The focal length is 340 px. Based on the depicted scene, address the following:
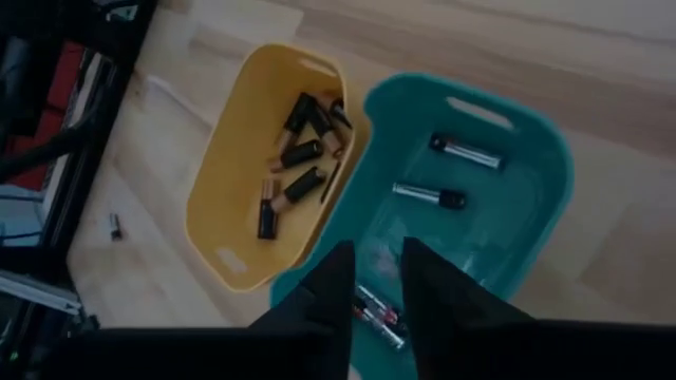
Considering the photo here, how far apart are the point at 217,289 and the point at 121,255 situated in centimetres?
20.6

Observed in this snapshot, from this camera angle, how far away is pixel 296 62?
23.6cm

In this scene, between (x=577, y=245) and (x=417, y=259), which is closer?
(x=417, y=259)

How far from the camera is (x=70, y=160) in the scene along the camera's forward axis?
0.52 metres

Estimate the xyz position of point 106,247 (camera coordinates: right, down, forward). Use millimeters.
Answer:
(-323, 75, 469)

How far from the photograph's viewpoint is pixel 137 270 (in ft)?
1.34

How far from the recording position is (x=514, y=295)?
17.7 centimetres

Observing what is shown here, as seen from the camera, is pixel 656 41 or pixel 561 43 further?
pixel 561 43

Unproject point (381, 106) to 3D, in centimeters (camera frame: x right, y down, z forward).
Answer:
(2.2, -4.6, 18.3)

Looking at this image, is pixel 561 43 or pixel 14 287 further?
pixel 14 287

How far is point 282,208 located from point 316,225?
6.5cm

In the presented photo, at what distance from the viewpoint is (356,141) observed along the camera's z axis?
0.20 meters

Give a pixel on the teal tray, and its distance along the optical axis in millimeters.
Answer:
[507,211], 181 millimeters

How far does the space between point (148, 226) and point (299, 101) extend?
267mm

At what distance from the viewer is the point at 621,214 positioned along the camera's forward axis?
0.511 ft

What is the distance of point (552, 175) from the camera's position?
149 mm

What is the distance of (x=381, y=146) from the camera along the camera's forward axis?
202 mm

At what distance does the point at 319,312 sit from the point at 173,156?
0.39 meters
